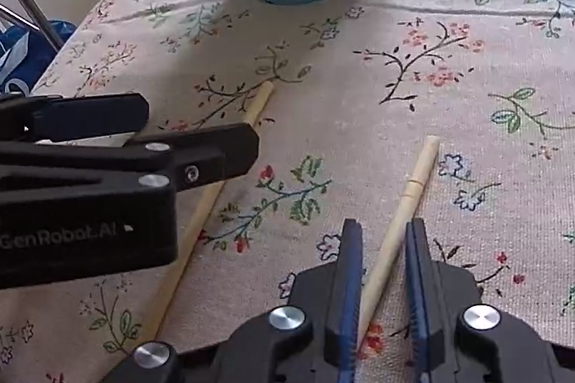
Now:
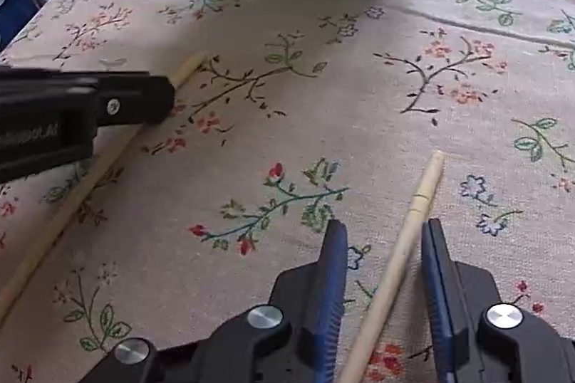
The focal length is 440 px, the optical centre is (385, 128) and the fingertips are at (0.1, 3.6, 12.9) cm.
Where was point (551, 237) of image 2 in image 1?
[531, 206]
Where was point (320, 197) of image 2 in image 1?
[307, 192]
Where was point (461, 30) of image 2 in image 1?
[438, 15]
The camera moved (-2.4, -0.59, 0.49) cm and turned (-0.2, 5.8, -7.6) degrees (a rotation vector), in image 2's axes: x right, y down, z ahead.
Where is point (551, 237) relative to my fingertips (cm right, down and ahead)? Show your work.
Same point in image 1: (531, 206)
Lens distortion: significant, but it mostly cancels in the depth
Without the rotation = (531, 206) rotated by (0.2, -5.8, 7.6) degrees = (472, 218)
Disparity in x = 472 − 551 = -79 px
Pixels from centre = 472 − 385 = 87 px
Depth = (focal length × move right − pixels from centre × move ahead) ÷ disparity = (440 × (-2.4) − 87 × 0.49) ÷ (-79) = (-1056 − 42.63) ÷ (-79) = -1098.63 ÷ (-79) = 13.9 cm
Right of the camera ≈ 5.6 cm
Down from the camera ≈ 3.7 cm
Offset = (right, down, depth) − fingertips = (5.6, 3.7, 13.9) − (0.1, 3.6, 12.9) = (5.5, 0.1, 1.0) cm
Between the fingers? no
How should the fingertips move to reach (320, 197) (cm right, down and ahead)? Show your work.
Same point in image 1: (307, 192)
Lens distortion: small
Without the rotation = (307, 192) rotated by (0.2, -5.8, 7.6) degrees = (252, 178)
Disparity in x = 252 − 320 = -68 px
Pixels from centre = 252 − 385 = -133 px
Depth = (focal length × move right − pixels from centre × move ahead) ÷ disparity = (440 × (-2.4) − (-133) × 0.49) ÷ (-68) = (-1056 − (-65.17)) ÷ (-68) = -990.83 ÷ (-68) = 14.6 cm
Right of the camera = (x − centre x) × depth ÷ focal length = (320 − 385) × 14.6 ÷ 440 = -2.2 cm
Down from the camera = (y − centre y) × depth ÷ focal length = (197 − 128) × 14.6 ÷ 440 = 2.3 cm
Offset = (right, down, depth) − fingertips = (-2.2, 2.3, 14.6) − (0.1, 3.6, 12.9) = (-2.3, -1.3, 1.7) cm
Between the fingers? no
